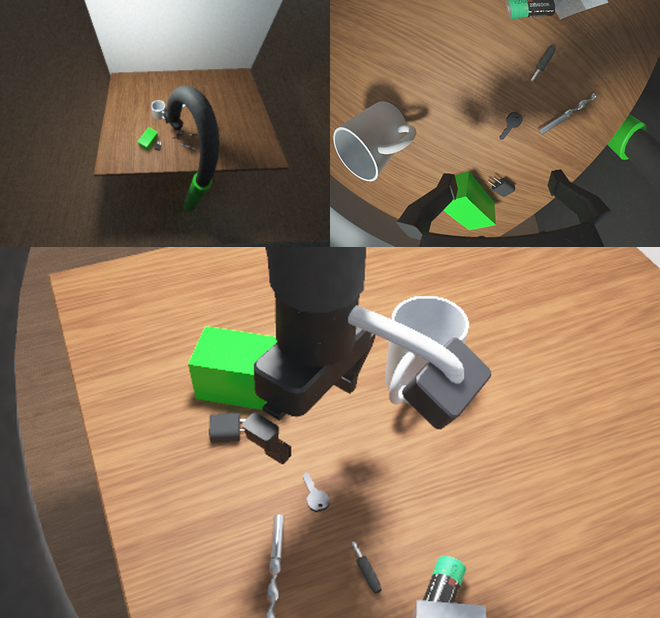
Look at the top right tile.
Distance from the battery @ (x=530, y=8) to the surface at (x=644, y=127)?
Around 30.6 cm.
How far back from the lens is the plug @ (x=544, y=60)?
I'd say 16.2 cm.
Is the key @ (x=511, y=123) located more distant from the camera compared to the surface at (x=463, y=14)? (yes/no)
yes
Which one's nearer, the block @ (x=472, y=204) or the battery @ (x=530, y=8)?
Looks like the battery.
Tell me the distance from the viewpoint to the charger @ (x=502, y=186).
I'd say 23.7 cm.
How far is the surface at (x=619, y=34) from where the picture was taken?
The camera is 14.9 cm from the surface at (x=619, y=34).
